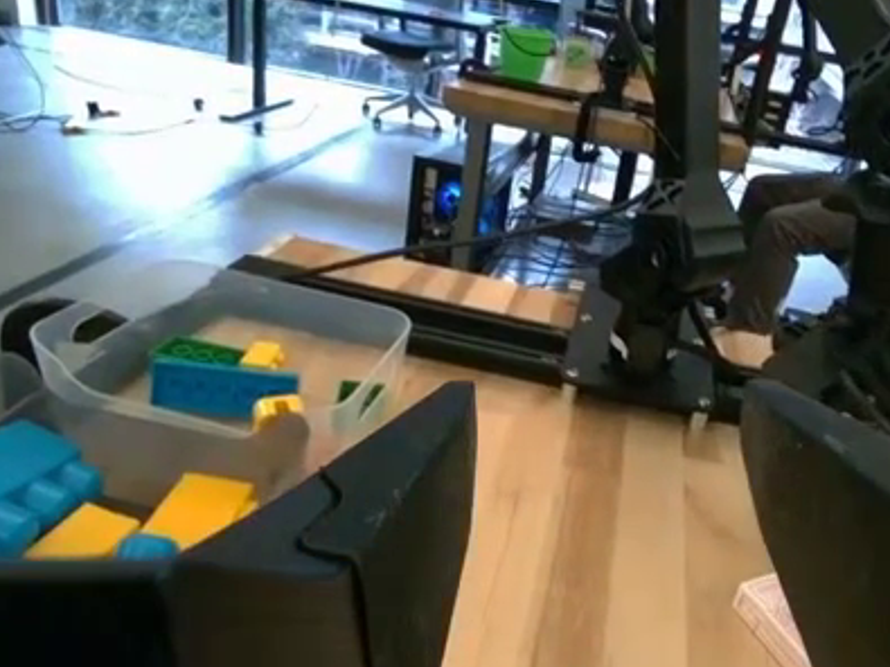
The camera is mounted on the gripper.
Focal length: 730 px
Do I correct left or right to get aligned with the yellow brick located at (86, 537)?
left
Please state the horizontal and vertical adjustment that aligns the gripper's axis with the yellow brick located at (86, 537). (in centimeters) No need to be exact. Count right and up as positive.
[-23, -17]
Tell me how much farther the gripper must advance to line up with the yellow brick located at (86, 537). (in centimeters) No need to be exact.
18
